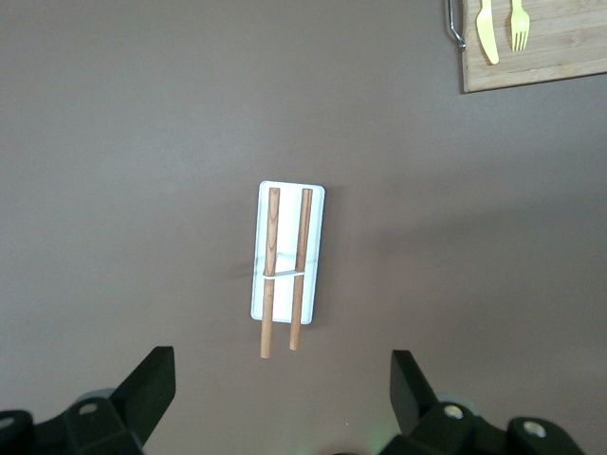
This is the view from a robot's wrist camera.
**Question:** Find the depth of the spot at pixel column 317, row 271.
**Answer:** Around 0.625 meters.

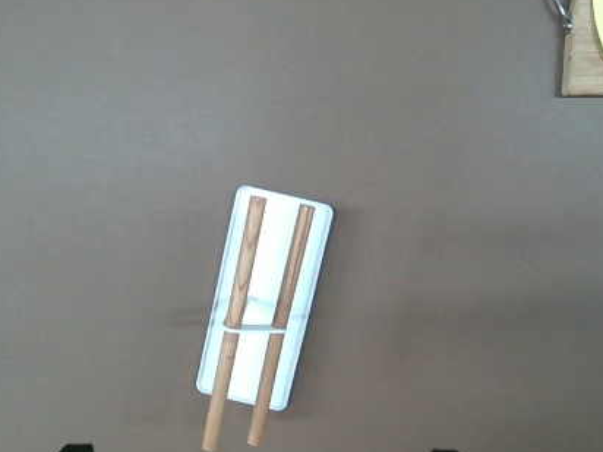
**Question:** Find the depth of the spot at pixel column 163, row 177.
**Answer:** Around 0.620 meters.

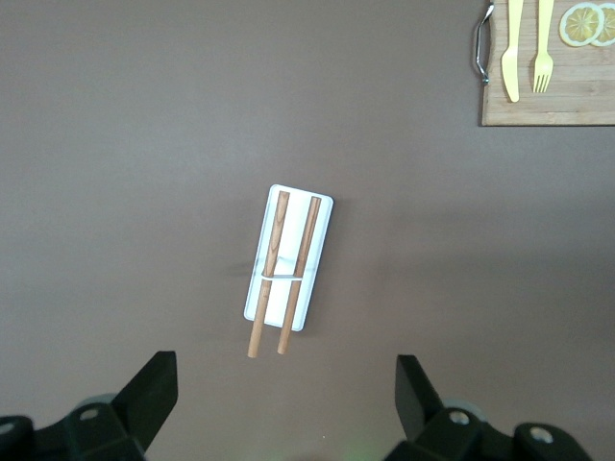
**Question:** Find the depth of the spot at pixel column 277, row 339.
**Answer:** Around 0.657 meters.

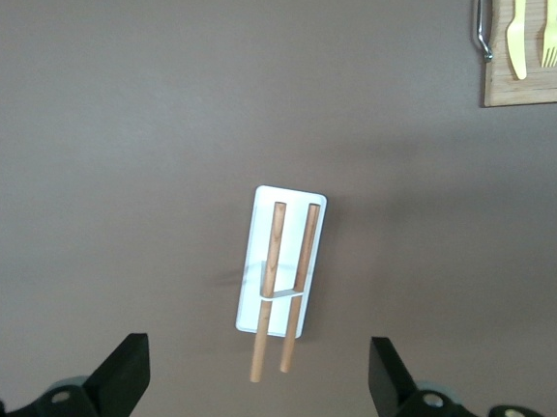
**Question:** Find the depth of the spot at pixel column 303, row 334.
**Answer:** Around 0.608 meters.

